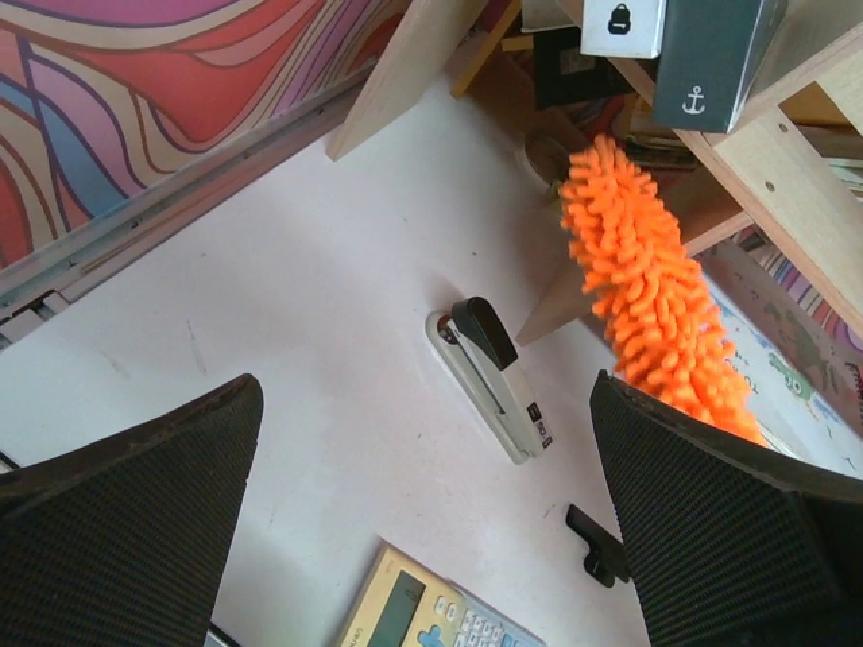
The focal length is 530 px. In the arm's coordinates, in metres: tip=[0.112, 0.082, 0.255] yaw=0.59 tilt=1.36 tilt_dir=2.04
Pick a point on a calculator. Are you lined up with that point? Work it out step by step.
Calculator: pixel (409, 607)
Going straight down, the gripper lands at: (236, 496)
Gap right in the image ≈ 0.121 m
Gap up in the image ≈ -0.067 m
Image right, in the arm's axes = (cos(yaw), sin(yaw)) = (cos(0.59), sin(0.59)) = (0.831, 0.556)
Image up, in the arm's axes = (-sin(yaw), cos(yaw)) = (-0.556, 0.831)
Move = gap right × image right + gap up × image up = 0.121 × (0.831, 0.556) + (-0.067) × (-0.556, 0.831) = (0.138, 0.012) m
New position = tip + move = (0.112, 0.082) + (0.138, 0.012) = (0.250, 0.094) m
Length of the move = √(0.138² + 0.012²) = 0.139 m
Lined up (within 0.02 m)? 0.139 ≥ 0.02, so no
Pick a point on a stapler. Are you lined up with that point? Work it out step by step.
Stapler: pixel (468, 336)
Going straight down, the gripper lands at: (236, 496)
Gap right in the image ≈ 0.158 m
Gap up in the image ≈ 0.134 m
Image right, in the arm's axes = (cos(yaw), sin(yaw)) = (cos(0.59), sin(0.59)) = (0.831, 0.556)
Image up, in the arm's axes = (-sin(yaw), cos(yaw)) = (-0.556, 0.831)
Move = gap right × image right + gap up × image up = 0.158 × (0.831, 0.556) + 0.134 × (-0.556, 0.831) = (0.057, 0.199) m
New position = tip + move = (0.112, 0.082) + (0.057, 0.199) = (0.169, 0.281) m
Length of the move = √(0.057² + 0.199²) = 0.207 m
Lined up (within 0.02 m)? 0.207 ≥ 0.02, so no
